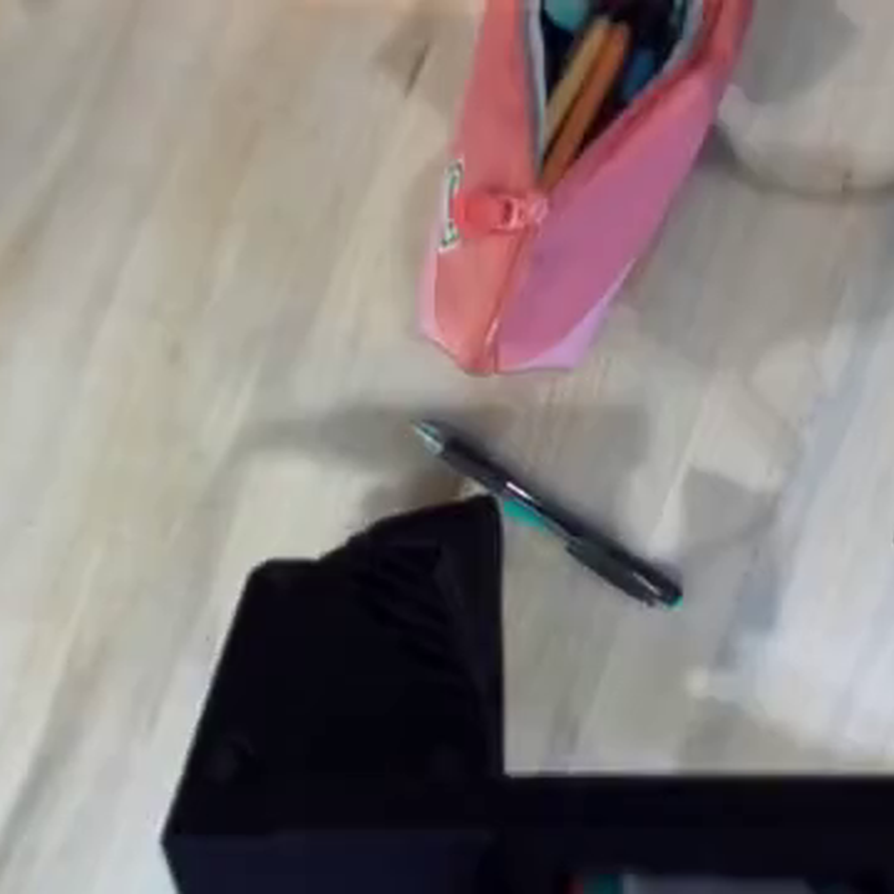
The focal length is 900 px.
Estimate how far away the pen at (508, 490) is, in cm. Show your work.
True span ≈ 14.3 cm
Opposite edges: (416, 427), (676, 605)
Span in the image = √((676 − 416)² + (605 − 427)²) = 315 px
Distance from the camera = focal length × true span / span in the image = 900 × 14.3 / 315 = 40.9 cm
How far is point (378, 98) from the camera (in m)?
0.429
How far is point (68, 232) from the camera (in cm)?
42.2
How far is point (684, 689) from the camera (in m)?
0.416
